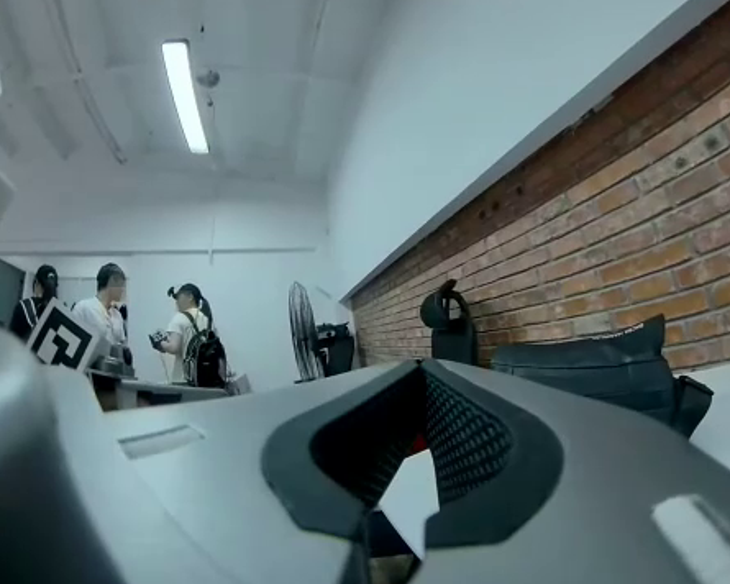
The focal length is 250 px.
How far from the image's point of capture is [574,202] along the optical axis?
1.533 ft

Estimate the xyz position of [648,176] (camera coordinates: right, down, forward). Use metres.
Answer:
(0.597, -0.221, 0.271)

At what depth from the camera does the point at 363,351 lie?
2622 mm

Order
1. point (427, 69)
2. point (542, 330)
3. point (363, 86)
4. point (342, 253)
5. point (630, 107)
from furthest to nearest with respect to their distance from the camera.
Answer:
point (342, 253)
point (363, 86)
point (427, 69)
point (542, 330)
point (630, 107)

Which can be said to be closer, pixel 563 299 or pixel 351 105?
pixel 563 299

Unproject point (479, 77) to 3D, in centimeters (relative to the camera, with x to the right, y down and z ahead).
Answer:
(31.7, -63.9, 51.4)

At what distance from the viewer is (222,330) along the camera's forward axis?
8.301 feet

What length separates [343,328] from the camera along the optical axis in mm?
2637

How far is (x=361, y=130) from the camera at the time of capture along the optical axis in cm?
159.3

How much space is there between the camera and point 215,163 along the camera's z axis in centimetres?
253.8

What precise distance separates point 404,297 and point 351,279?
718 mm

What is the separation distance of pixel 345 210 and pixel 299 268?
0.994 meters

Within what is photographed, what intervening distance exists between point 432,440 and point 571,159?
2.393ft

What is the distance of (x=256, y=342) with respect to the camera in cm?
261.5

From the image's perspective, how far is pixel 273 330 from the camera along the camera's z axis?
2.691 metres

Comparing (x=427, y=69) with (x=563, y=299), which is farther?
(x=427, y=69)

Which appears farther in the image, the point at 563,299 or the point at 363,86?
the point at 363,86

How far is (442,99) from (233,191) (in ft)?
9.219

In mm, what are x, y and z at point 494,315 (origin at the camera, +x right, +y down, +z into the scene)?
(465, 102, 834)

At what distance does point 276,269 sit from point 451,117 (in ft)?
8.184

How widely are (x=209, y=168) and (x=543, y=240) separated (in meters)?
3.386

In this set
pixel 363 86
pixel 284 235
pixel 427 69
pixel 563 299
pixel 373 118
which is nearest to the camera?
pixel 563 299

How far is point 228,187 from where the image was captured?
2744 mm
